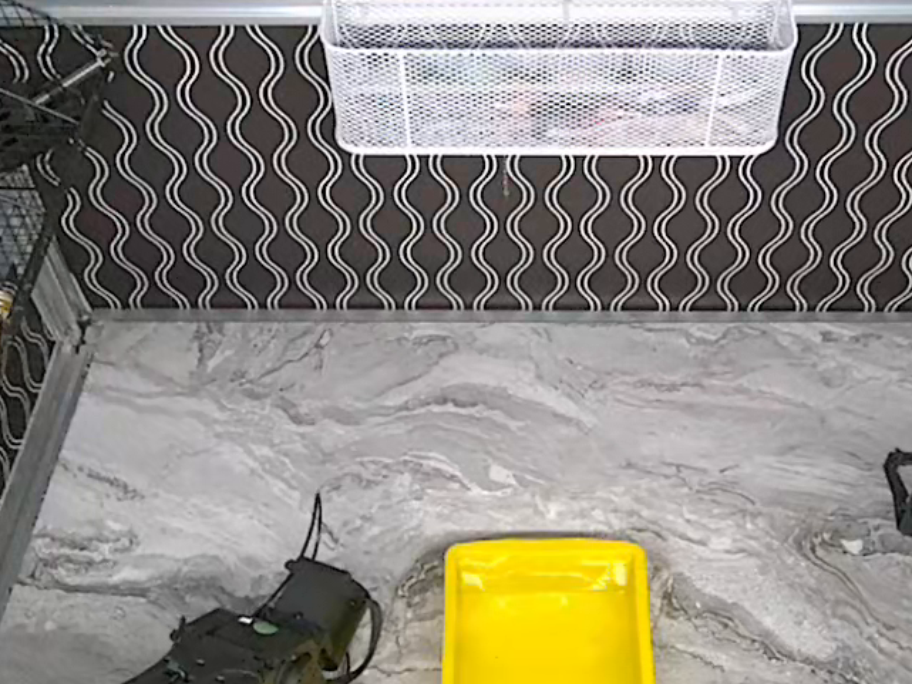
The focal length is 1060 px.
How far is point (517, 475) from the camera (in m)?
1.09
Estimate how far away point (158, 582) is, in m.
1.01
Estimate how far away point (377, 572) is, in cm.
101.9
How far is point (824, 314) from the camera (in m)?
1.27
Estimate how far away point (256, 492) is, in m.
1.08
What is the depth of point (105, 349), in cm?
120.4
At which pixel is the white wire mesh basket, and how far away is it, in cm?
(557, 64), 61.6 cm
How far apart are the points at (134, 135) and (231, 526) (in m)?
0.41
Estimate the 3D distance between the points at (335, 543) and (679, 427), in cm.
38.2
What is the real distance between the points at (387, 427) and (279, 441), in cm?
11.4
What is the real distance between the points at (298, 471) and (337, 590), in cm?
36.0
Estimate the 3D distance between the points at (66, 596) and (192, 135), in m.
0.48
